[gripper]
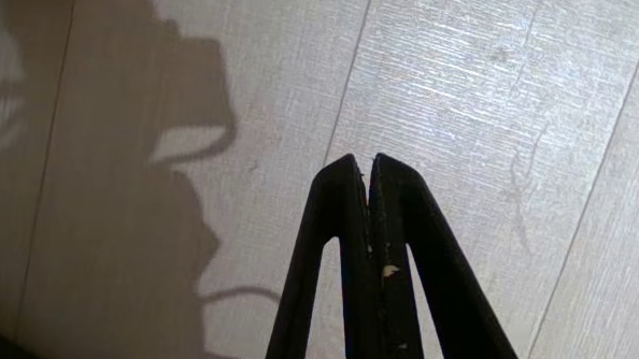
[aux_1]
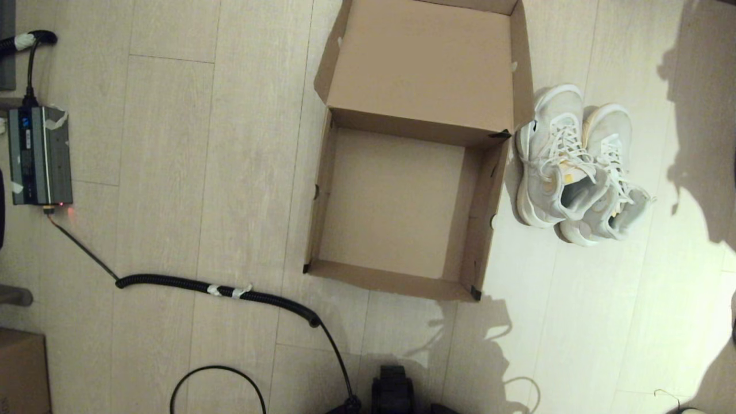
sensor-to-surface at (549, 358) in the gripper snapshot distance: 22.8 inches
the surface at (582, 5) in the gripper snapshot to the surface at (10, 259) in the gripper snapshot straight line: 18.7 inches
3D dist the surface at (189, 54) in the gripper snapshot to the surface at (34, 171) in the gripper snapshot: 6.0 inches
